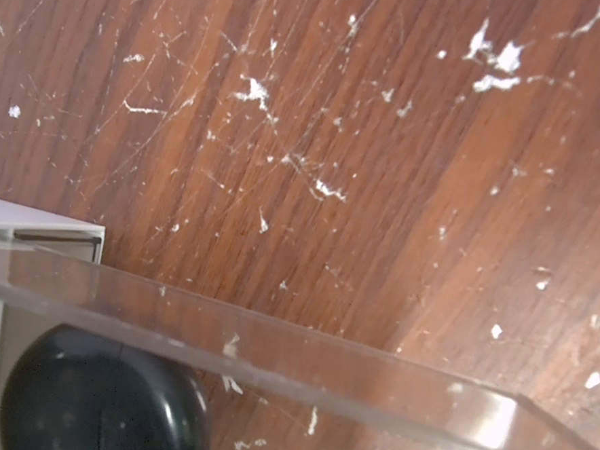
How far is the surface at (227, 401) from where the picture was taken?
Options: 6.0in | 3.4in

6.0in

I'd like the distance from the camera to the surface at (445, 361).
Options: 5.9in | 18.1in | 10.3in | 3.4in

5.9in

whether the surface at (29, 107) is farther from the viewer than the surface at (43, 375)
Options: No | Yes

Yes

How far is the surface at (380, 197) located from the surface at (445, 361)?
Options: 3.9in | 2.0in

2.0in

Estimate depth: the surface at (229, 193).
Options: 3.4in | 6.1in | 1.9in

6.1in

